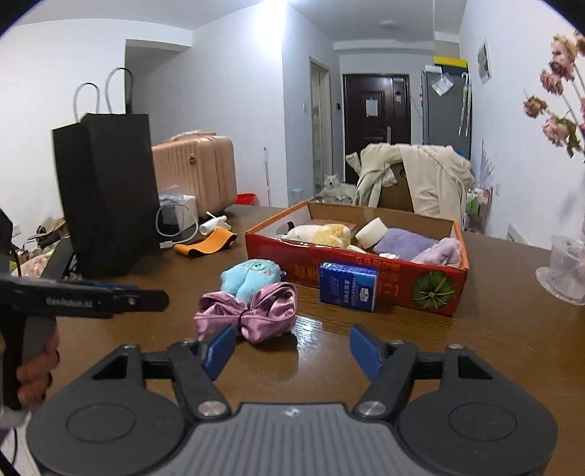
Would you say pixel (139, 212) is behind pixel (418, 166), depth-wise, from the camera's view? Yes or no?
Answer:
No
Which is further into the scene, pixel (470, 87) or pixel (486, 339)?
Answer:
Pixel (470, 87)
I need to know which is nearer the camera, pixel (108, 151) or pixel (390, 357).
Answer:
Pixel (390, 357)
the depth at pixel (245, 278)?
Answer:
About 37.1 centimeters
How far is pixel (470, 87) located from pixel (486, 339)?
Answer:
About 302.8 centimeters
